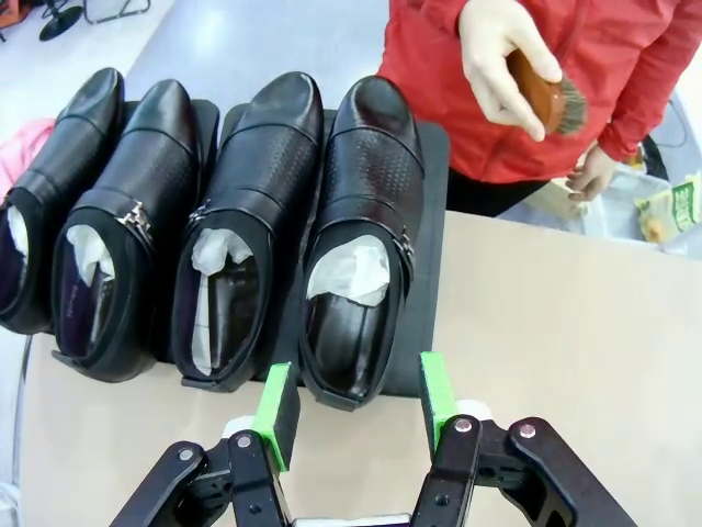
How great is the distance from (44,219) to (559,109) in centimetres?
45.2

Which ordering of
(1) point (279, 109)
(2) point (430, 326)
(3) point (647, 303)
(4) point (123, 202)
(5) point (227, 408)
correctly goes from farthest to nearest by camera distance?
(3) point (647, 303) > (5) point (227, 408) > (2) point (430, 326) > (1) point (279, 109) > (4) point (123, 202)

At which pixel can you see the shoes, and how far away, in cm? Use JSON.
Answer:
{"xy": [258, 220], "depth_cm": 24.8}

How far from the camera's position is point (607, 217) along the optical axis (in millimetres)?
1452

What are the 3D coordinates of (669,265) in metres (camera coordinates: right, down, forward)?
(0.473, -0.007, 0.460)

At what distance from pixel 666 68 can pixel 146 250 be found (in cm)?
68.7

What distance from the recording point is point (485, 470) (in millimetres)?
92

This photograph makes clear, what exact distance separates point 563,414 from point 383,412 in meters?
0.212

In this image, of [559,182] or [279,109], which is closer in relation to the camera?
[279,109]

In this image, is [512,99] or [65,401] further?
[65,401]

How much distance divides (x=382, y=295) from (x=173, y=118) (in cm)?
23.9

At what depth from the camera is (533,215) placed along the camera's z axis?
1426mm

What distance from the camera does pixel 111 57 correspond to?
1676 millimetres

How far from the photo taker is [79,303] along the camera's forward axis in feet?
0.899

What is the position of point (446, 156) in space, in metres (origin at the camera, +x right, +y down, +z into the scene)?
(0.087, -0.104, 0.350)

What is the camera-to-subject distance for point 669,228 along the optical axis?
1299mm

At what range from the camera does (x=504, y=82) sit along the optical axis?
0.966ft

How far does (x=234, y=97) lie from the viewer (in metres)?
1.614
